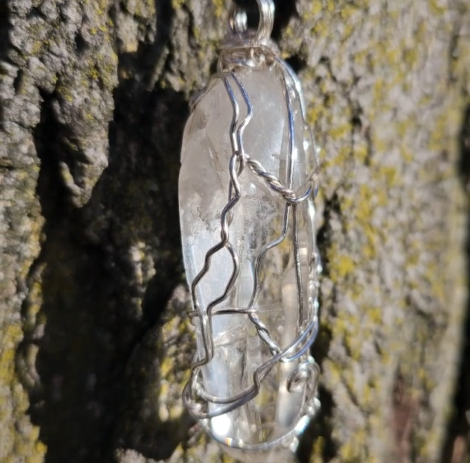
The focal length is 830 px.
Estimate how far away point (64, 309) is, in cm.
10.9
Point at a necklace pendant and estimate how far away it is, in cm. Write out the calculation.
Position in the image: (251, 250)
Endpoints: (254, 460), (258, 0)
Apparent size = sqrt((258 - 254)^2 + (460 - 0)^2) = 460 px
Real size ≈ 5.5 cm
Depth = focal length * real size / apparent size = 830 * 5.5 / 460 = 9.9 cm
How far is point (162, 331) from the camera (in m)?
0.109
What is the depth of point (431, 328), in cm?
12.9
